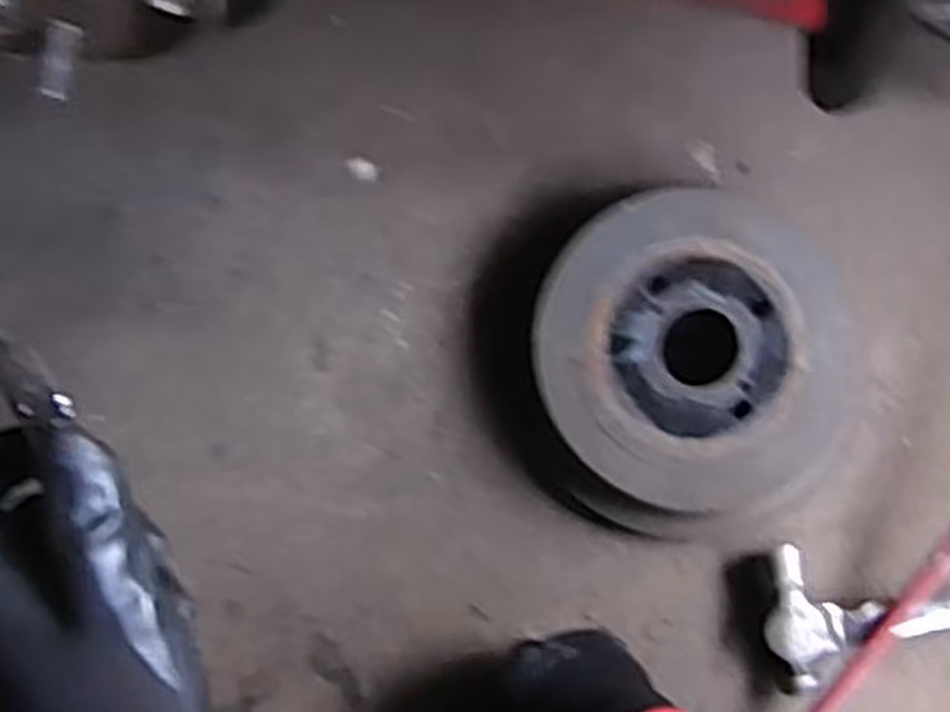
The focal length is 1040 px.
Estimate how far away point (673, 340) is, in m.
0.68
